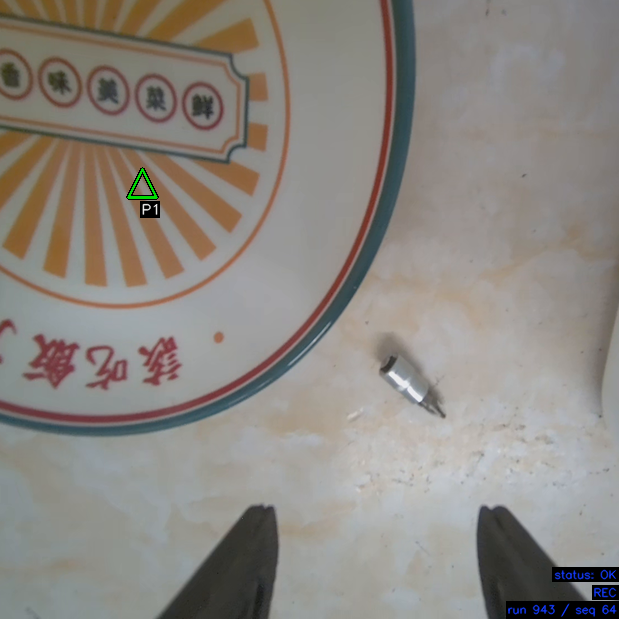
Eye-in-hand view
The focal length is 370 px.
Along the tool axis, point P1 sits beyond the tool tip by 2.5 inches.
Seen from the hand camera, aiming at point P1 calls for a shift up.
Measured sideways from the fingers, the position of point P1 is 2.8 inches to the left.
